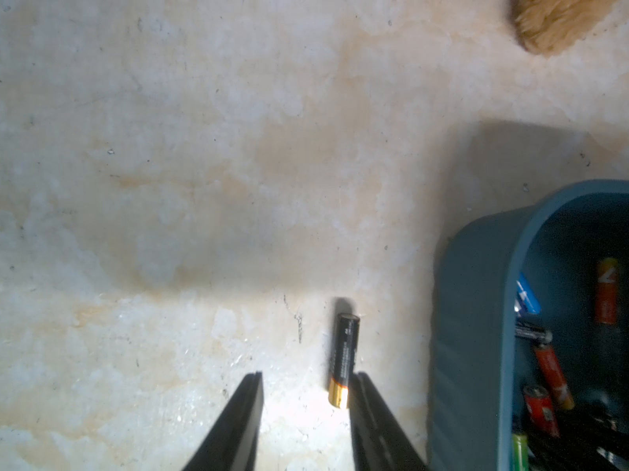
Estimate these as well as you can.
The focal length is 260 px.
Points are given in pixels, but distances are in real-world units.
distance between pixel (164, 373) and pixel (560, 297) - 26 cm.
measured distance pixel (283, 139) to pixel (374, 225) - 8 cm.
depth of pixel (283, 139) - 16 cm.
